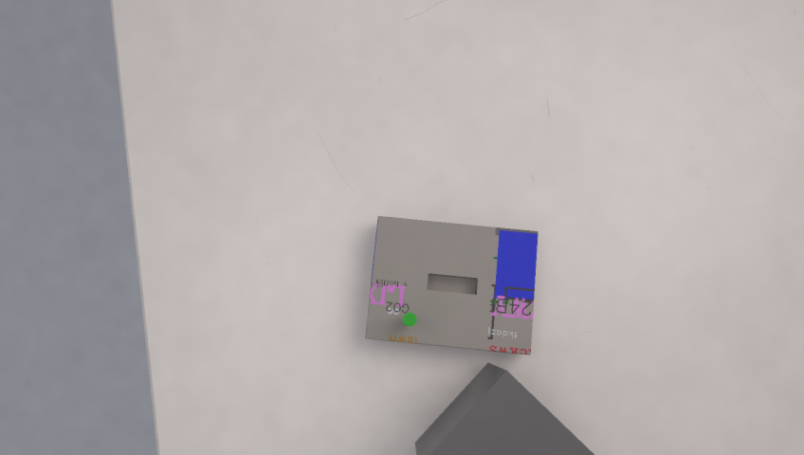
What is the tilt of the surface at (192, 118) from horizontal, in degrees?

0

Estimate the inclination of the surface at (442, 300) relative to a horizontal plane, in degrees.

0

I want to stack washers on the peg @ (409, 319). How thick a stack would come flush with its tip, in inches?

1

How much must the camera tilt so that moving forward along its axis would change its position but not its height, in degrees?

81

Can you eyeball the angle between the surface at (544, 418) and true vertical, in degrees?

90

